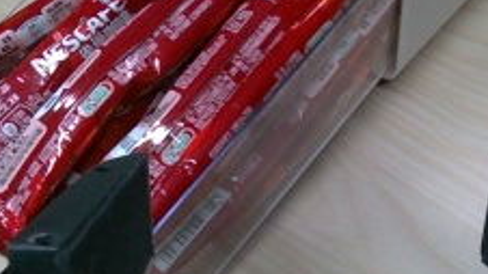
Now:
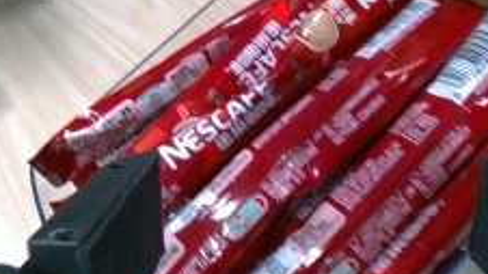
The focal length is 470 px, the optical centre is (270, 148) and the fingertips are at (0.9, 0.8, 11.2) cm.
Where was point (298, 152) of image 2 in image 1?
[140, 47]
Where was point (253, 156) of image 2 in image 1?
[101, 52]
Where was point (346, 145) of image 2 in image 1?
[181, 40]
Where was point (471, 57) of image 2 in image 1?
out of view
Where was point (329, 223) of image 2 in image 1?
[169, 102]
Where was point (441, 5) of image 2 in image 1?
out of view
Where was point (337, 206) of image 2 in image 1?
[176, 88]
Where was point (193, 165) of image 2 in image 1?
[60, 70]
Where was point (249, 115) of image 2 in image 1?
[106, 28]
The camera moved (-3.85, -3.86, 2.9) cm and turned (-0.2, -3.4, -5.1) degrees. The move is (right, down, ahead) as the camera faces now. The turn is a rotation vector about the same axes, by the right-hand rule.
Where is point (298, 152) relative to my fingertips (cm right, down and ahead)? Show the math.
In image 1: (140, 47)
Lens distortion: small
Corrected for the turn = (140, 47) rotated by (0.2, 3.4, 5.1) degrees = (179, 37)
Parallax in x = 179 - 298 = -119 px
Pixels from centre = 179 - 270 = -91 px
Depth = (focal length · move right - pixels from centre · move ahead) / parallax = (470 · (-3.85) - (-91) · 2.9) / (-119) = (-1809.5 - (-263.9)) / (-119) = -1545.6 / (-119) = 13.0 cm
Right of the camera = (x - centre x) · depth / focal length = (298 - 270) · 13.0 / 470 = 0.8 cm
Down from the camera = (y - centre y) · depth / focal length = (152 - 148) · 13.0 / 470 = 0.1 cm
From the fingertips = (right, down, depth) - fingertips = (0.8, 0.1, 13.0) - (0.9, 0.8, 11.2) = (-0.1, -0.7, 1.8) cm
Is that point where the fingertips would close? no
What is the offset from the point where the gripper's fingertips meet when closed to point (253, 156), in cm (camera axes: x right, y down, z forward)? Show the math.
In image 1: (101, 52)
Lens distortion: small
Corrected for the turn = (101, 52) rotated by (0.2, 3.4, 5.1) degrees = (141, 39)
Parallax in y = 39 - 156 = -117 px
Pixels from centre = 39 - 148 = -109 px
Depth = (focal length · move down - pixels from centre · move ahead) / parallax = (470 · (-3.86) - (-109) · 2.9) / (-117) = (-1814.2 - (-316.1)) / (-117) = -1498.1 / (-117) = 12.8 cm
Right of the camera = (x - centre x) · depth / focal length = (253 - 270) · 12.8 / 470 = -0.5 cm
Down from the camera = (y - centre y) · depth / focal length = (156 - 148) · 12.8 / 470 = 0.2 cm
From the fingertips = (right, down, depth) - fingertips = (-0.5, 0.2, 12.8) - (0.9, 0.8, 11.2) = (-1.4, -0.6, 1.6) cm
Is that point where the fingertips would close? no
